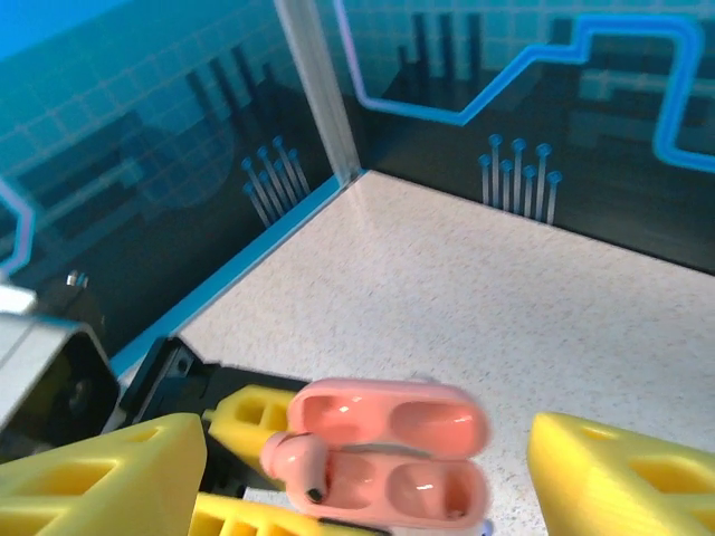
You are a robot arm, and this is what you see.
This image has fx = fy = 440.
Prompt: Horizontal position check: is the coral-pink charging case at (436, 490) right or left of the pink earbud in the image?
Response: Right

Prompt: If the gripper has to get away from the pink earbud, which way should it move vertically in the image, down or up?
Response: Up

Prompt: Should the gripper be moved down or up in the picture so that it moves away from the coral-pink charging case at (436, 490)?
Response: Up

